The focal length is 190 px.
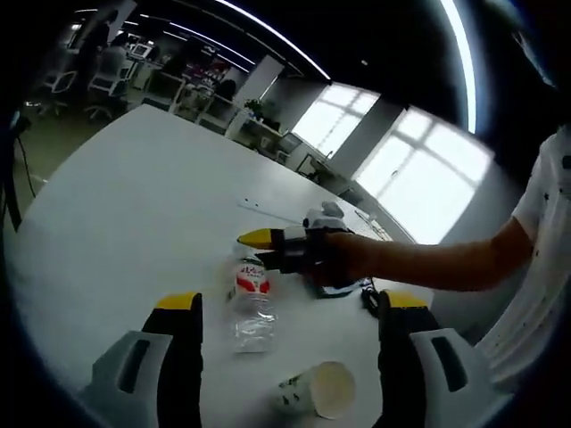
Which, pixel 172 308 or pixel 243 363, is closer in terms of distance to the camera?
pixel 172 308

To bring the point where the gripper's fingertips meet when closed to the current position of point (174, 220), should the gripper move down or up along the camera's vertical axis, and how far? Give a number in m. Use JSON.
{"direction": "up", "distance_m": 0.035}

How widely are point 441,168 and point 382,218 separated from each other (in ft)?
3.916

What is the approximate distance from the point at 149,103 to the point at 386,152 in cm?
343.0

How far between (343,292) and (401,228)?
2278 mm

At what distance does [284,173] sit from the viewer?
3.370 ft

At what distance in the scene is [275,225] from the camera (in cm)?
50.0

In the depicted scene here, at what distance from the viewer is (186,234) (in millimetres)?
276

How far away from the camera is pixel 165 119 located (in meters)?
0.590

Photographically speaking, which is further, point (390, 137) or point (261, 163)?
point (390, 137)

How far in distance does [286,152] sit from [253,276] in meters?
3.143

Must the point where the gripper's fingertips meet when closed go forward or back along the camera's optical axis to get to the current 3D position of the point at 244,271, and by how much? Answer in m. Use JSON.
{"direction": "forward", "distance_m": 0.106}

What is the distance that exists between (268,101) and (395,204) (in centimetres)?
567.2

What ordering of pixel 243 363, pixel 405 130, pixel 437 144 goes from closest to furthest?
pixel 243 363 → pixel 437 144 → pixel 405 130

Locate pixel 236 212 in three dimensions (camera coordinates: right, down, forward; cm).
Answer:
(-12.7, 0.2, 43.0)

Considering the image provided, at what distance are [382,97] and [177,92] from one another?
340.3cm

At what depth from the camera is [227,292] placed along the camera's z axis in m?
0.242

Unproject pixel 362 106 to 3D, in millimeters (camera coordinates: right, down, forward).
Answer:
(1463, -2151, 3194)

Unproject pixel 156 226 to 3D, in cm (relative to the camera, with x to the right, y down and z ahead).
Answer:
(-21.2, 2.4, 24.0)

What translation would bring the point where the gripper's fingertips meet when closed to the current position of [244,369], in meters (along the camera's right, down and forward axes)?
(-0.053, 0.136, 0.034)

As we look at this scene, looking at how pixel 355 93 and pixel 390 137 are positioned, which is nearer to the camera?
pixel 390 137

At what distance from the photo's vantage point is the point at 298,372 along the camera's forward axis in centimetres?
19.0

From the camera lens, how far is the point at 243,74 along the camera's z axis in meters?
4.757

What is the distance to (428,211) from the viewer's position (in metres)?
2.029

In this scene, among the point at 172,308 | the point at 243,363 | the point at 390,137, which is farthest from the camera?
the point at 390,137

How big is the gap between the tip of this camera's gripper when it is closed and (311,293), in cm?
26.8

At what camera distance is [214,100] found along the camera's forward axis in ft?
6.398
